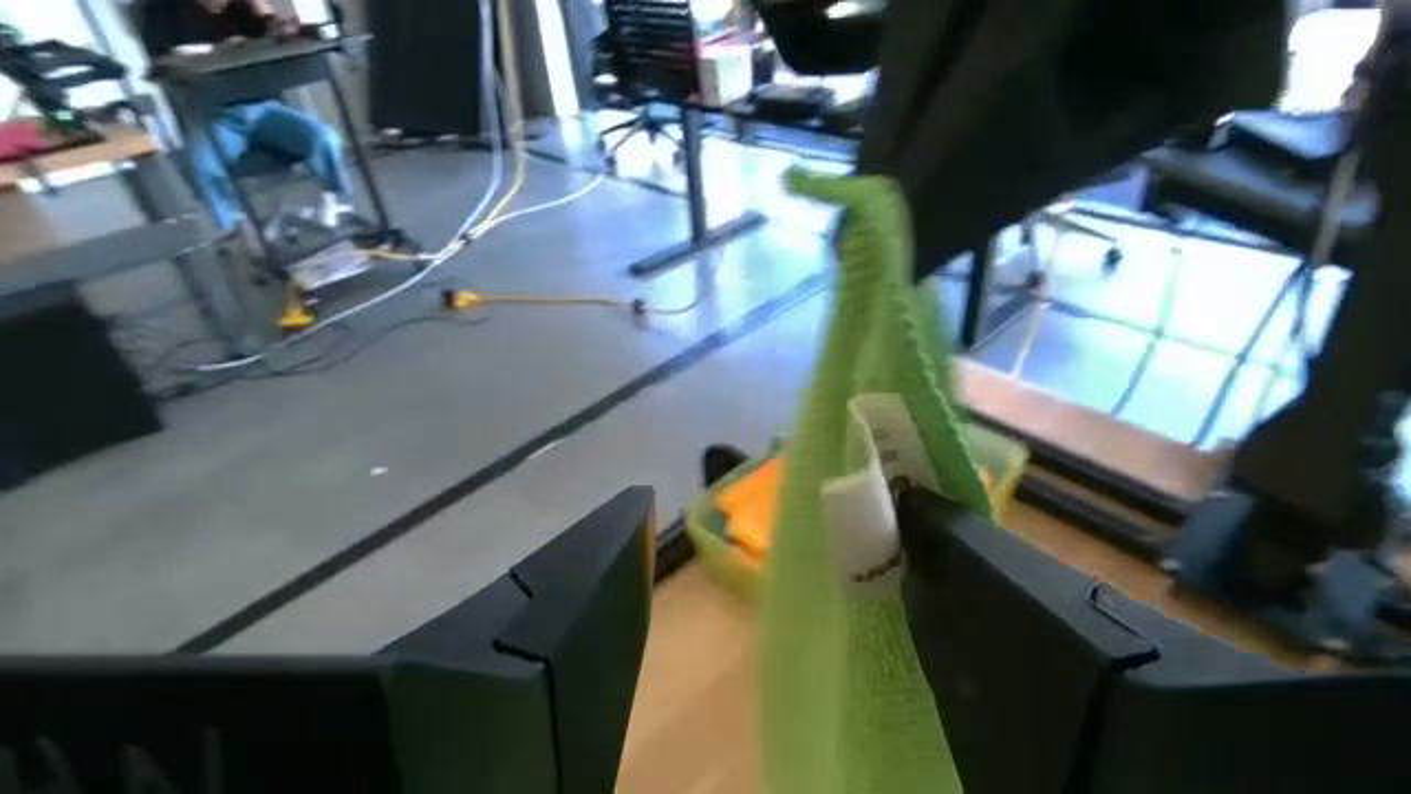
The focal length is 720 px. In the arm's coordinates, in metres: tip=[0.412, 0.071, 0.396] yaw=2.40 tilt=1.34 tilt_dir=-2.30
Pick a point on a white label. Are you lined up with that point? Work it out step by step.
White label: pixel (860, 521)
Spot straight below the gripper: (777, 576)
Gap right in the picture ≈ 0.011 m
Gap up in the picture ≈ -0.008 m, after correcting for the viewing angle (in raw pixels, the point is above the landing spot)
Picture right, in the arm's axes = (cos(yaw), sin(yaw)) = (cos(2.40), sin(2.40)) = (-0.737, 0.675)
Picture up, in the arm's axes = (-sin(yaw), cos(yaw)) = (-0.675, -0.737)
Move = gap right × picture right + gap up × picture up = 0.011 × (-0.737, 0.675) + (-0.008) × (-0.675, -0.737) = (-0.003, 0.013) m
Target = tip + move = (0.412, 0.071) + (-0.003, 0.013) = (0.409, 0.084) m
Length of the move = √((-0.003)² + 0.013²) = 0.013 m
Lined up (within 0.02 m)? 0.013 < 0.02, so yes
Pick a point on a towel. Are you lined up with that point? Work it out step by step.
Towel: pixel (871, 442)
Spot straight below the gripper: (777, 576)
Gap right in the picture ≈ 0.014 m
Gap up in the picture ≈ 0.003 m
Picture right, in the arm's axes = (cos(yaw), sin(yaw)) = (cos(2.40), sin(2.40)) = (-0.737, 0.675)
Picture up, in the arm's axes = (-sin(yaw), cos(yaw)) = (-0.675, -0.737)
Move = gap right × picture right + gap up × picture up = 0.014 × (-0.737, 0.675) + 0.003 × (-0.675, -0.737) = (-0.012, 0.007) m
Target = tip + move = (0.412, 0.071) + (-0.012, 0.007) = (0.400, 0.078) m
Length of the move = √((-0.012)² + 0.007²) = 0.014 m
Lined up (within 0.02 m)? 0.014 < 0.02, so yes
